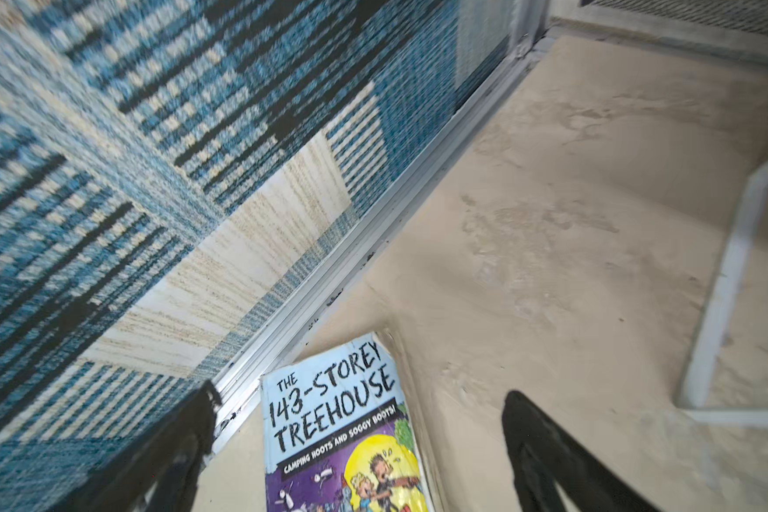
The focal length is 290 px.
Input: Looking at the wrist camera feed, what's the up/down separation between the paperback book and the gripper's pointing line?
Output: 13.2 cm down
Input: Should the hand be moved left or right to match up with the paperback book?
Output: Left
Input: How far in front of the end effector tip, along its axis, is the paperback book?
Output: About 7.0 cm
